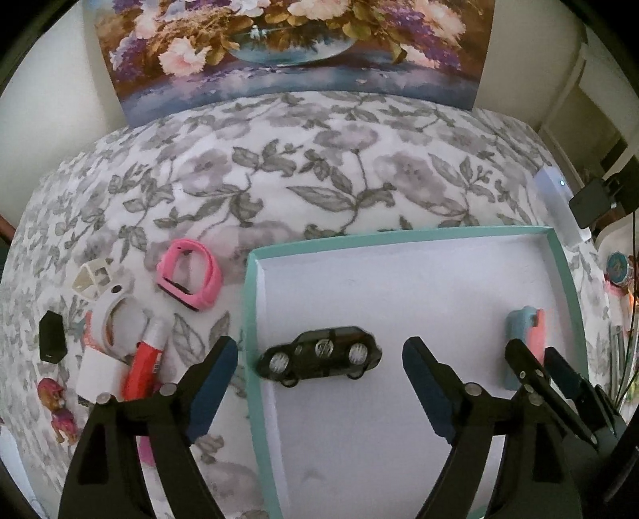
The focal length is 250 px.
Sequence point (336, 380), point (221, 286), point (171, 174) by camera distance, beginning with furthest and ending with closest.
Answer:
1. point (171, 174)
2. point (221, 286)
3. point (336, 380)

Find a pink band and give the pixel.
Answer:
(187,280)

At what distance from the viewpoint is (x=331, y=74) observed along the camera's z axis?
0.844ft

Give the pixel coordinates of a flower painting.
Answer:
(287, 48)

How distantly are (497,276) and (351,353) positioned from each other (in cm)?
15.2

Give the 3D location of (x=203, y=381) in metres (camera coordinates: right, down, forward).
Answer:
(-0.041, 0.039, 0.075)

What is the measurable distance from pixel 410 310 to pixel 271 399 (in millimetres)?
116

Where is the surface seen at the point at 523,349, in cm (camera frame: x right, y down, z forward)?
(14.2, 5.2, 12.0)

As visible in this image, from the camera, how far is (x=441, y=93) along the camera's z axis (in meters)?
0.259

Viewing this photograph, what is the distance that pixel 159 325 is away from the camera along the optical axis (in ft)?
0.542

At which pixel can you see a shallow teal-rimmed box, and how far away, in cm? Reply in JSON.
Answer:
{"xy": [399, 233], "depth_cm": 16.2}

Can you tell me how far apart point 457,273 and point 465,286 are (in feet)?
0.040

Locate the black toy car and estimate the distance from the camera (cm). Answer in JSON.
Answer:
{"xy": [320, 355], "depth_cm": 13.0}

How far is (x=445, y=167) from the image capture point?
221 millimetres

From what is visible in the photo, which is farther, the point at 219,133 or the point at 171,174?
the point at 219,133

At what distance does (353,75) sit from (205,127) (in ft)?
0.706

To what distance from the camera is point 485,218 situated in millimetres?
198

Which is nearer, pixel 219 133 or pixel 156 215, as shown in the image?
pixel 156 215

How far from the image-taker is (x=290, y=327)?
0.166 m

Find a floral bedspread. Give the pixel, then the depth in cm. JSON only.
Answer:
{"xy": [320, 180], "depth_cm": 21.4}

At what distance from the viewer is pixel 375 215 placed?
198mm

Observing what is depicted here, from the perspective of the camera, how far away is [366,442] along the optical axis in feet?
0.446
